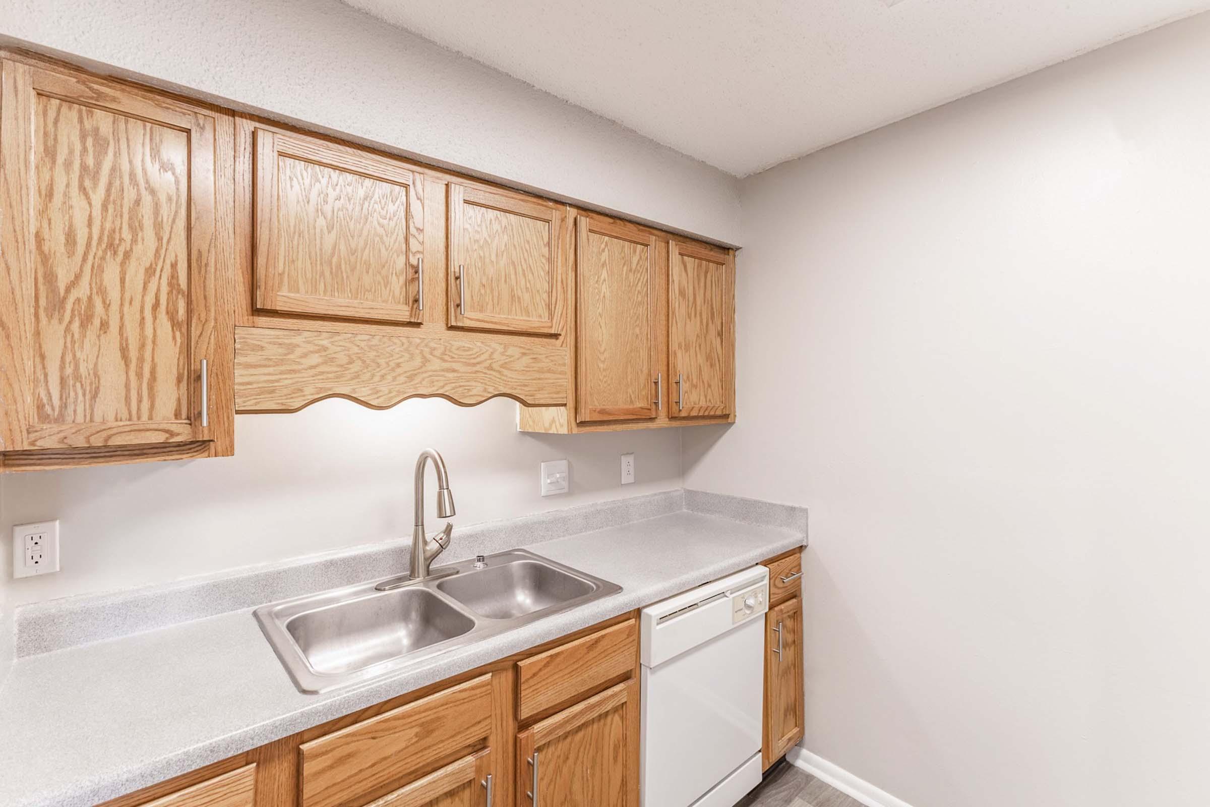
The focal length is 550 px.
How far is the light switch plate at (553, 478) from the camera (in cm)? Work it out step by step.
Edge pixels: (554, 460), (554, 495)
Actual size ≈ 13.7 cm
Size in pixels = 495 - 460 = 35 px
Depth = focal length × actual size / size in pixels = 550 × 13.7 / 35 = 215.3 cm
